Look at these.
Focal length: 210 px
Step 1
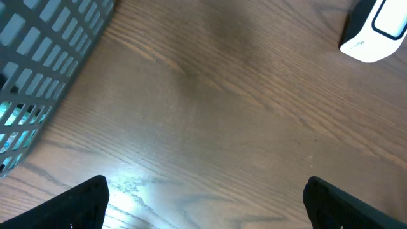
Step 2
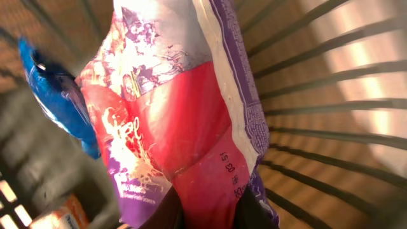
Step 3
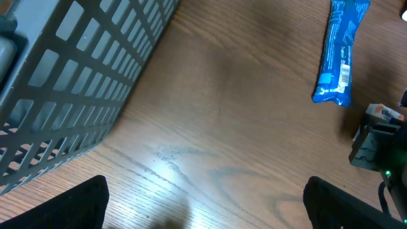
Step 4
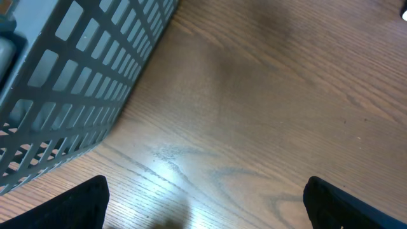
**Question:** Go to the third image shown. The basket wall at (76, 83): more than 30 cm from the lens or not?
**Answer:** No.

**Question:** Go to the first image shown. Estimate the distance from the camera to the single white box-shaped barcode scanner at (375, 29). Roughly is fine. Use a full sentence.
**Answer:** Measured from the camera, the single white box-shaped barcode scanner at (375, 29) is 38 cm away.

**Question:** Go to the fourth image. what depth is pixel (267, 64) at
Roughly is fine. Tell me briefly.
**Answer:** Pixel (267, 64) is at a depth of 38 cm.

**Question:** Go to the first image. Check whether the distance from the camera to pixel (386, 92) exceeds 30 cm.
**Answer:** Yes.

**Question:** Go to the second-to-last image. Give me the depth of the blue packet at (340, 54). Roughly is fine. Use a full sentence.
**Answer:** The blue packet at (340, 54) lies at roughly 35 cm from the camera.

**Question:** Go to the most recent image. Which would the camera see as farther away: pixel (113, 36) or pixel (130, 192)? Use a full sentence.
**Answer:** Between pixel (113, 36) and pixel (130, 192), the more distant from the lens is pixel (130, 192).

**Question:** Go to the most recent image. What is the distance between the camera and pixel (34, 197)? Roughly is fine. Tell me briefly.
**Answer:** The distance between the lens and pixel (34, 197) is 37 cm.

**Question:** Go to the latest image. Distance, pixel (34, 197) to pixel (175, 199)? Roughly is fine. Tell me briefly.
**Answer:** Between pixel (34, 197) and pixel (175, 199), the distance is 25 cm.

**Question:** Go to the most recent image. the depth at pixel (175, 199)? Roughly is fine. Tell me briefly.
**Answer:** Pixel (175, 199) lies at roughly 37 cm from the camera.

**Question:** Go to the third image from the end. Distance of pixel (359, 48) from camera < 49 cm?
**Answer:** Yes.

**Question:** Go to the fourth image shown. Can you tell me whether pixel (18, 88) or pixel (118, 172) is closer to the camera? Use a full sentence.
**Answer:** From the camera's viewpoint, the closer of pixel (18, 88) and pixel (118, 172) is pixel (18, 88).

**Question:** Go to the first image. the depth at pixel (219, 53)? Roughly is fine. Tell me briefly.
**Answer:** The image puts pixel (219, 53) at a depth of 39 cm.

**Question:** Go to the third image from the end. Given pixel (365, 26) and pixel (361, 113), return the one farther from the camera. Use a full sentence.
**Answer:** As for pixel (365, 26) and pixel (361, 113), the farther away is pixel (361, 113).

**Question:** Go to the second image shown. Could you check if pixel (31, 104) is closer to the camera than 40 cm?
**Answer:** Yes.

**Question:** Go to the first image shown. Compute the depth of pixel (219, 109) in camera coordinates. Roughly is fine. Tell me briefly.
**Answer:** Pixel (219, 109) has a depth from the camera of 38 cm.

